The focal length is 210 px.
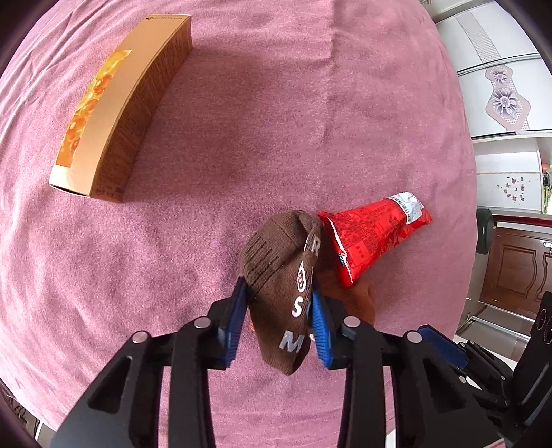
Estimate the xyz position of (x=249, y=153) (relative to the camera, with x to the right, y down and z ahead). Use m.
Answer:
(-0.016, -0.044, 0.126)

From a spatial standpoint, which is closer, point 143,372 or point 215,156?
point 143,372

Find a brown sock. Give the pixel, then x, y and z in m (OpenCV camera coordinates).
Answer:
(279,275), at (0.002, 0.026, 0.104)

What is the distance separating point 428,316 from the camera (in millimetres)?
202

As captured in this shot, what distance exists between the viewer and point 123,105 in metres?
0.070

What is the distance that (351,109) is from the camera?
0.481 ft

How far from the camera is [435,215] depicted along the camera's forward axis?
190 millimetres

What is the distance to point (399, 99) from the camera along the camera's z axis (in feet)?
0.543

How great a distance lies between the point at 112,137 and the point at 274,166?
0.315 ft

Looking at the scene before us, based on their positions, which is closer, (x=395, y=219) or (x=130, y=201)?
(x=130, y=201)

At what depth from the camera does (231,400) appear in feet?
0.428

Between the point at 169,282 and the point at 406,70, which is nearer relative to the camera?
the point at 169,282

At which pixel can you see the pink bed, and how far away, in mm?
[241, 137], 124 mm

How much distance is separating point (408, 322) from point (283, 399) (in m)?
0.156

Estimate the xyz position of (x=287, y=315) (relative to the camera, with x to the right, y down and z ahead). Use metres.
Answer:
(0.006, 0.043, 0.094)

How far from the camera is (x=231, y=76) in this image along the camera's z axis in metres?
0.119

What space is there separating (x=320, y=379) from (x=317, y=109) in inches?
8.89

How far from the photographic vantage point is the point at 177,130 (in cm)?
11.2

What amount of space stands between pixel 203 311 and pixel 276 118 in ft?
0.443
